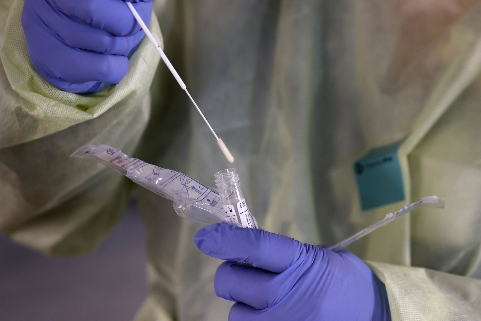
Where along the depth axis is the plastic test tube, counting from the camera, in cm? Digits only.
34.1
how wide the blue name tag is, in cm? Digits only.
4.3
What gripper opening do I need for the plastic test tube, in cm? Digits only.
1.6
